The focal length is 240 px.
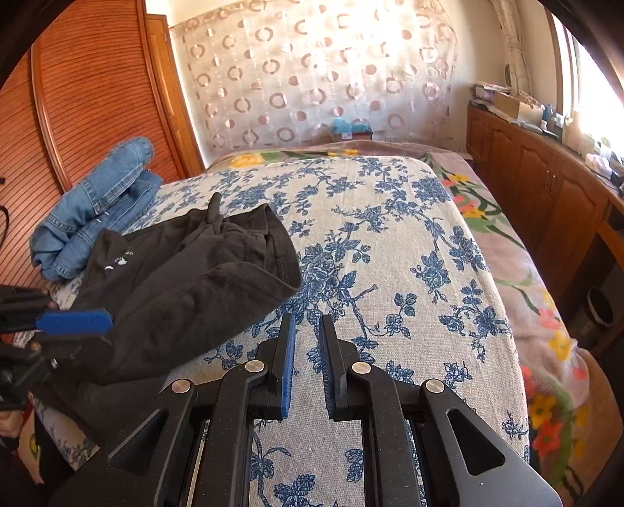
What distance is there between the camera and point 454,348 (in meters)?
0.116

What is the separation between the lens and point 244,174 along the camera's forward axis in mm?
366

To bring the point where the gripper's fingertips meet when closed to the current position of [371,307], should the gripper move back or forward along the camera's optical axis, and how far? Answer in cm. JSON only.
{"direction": "forward", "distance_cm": 2.1}

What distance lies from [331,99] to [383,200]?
181.4 centimetres

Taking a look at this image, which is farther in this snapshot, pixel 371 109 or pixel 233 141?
pixel 233 141

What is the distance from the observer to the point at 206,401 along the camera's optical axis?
0.198 feet

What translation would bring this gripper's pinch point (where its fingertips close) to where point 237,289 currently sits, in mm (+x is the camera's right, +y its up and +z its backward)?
(-41, 18, -7)

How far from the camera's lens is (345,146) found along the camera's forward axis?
3.918 feet

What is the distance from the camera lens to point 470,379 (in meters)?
0.100

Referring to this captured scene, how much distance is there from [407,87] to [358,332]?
198.1 centimetres

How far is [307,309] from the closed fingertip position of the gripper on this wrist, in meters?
0.029

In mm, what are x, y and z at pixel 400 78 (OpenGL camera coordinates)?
(722, 1370, -1342)

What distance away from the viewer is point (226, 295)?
13.4 cm

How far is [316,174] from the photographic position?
1.040 feet

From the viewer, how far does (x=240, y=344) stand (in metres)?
0.145

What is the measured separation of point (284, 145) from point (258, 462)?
2135 millimetres

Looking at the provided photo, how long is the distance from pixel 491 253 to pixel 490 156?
4.238ft

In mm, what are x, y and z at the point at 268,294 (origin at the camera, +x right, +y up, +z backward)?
(-22, -22, -142)

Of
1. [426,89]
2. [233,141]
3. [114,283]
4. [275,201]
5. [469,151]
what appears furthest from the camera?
[233,141]

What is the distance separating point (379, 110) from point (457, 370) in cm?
198.6

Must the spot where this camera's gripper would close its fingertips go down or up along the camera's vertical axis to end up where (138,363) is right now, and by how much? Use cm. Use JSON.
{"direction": "down", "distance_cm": 2.9}

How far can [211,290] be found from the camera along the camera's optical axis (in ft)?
0.436

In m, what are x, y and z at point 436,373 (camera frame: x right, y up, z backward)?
(0.073, -0.064, -0.109)

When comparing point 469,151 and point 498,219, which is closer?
point 498,219

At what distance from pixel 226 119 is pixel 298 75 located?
29.24 inches

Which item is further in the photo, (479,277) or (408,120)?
(408,120)

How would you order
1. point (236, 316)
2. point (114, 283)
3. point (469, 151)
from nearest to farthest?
point (236, 316) → point (114, 283) → point (469, 151)
